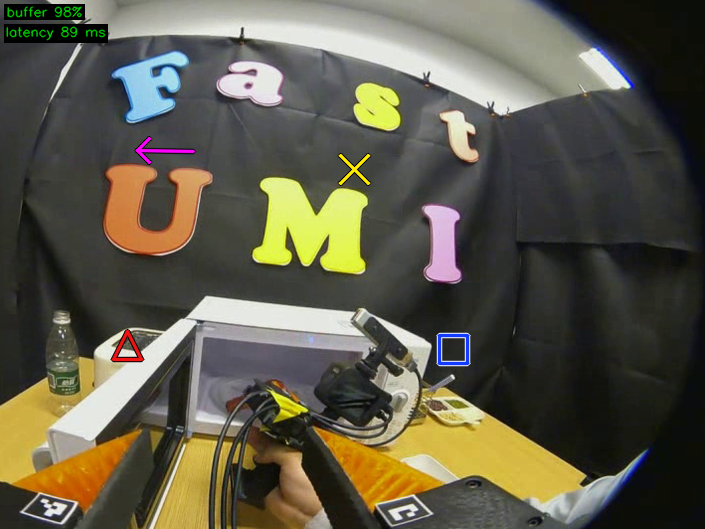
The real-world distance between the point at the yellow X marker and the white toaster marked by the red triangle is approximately 84.5 cm.
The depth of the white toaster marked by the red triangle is 41.4 cm.
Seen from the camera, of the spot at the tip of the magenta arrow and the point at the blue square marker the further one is the point at the blue square marker.
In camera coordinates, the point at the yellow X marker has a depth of 98.0 cm.
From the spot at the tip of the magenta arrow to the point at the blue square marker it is 125.6 cm.
